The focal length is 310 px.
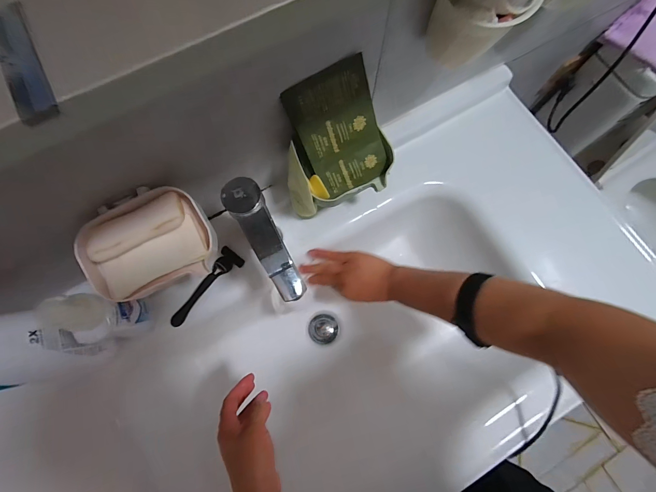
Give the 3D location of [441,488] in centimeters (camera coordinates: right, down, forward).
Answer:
(14.6, 31.1, 39.7)

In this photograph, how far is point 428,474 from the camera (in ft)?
1.33

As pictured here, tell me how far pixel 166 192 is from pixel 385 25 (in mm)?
298

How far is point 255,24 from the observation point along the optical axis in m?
0.29

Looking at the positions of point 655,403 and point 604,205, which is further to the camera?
point 604,205

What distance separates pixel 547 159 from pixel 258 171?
0.52 metres

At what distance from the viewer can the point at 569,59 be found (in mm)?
715

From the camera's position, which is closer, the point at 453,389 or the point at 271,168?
the point at 271,168

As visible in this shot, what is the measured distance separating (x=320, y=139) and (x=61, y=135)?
0.933 feet

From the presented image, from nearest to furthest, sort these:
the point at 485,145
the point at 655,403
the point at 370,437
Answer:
the point at 655,403, the point at 370,437, the point at 485,145

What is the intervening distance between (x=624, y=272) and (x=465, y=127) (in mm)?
404

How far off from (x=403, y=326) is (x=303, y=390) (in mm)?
222

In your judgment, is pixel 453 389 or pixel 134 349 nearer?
pixel 134 349

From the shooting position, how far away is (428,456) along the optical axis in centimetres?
41.7

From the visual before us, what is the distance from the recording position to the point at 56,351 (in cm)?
34.8

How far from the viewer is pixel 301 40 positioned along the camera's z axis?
0.33 meters

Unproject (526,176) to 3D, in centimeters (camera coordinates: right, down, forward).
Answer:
(39.9, -13.9, 62.1)

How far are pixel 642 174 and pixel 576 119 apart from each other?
1.450 ft

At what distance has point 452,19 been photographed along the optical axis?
308mm

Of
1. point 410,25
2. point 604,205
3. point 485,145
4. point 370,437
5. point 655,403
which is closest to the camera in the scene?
point 655,403

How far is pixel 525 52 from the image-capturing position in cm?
55.2

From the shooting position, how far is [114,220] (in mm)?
325

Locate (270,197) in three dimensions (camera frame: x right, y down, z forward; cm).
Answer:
(-8.9, -7.5, 48.1)
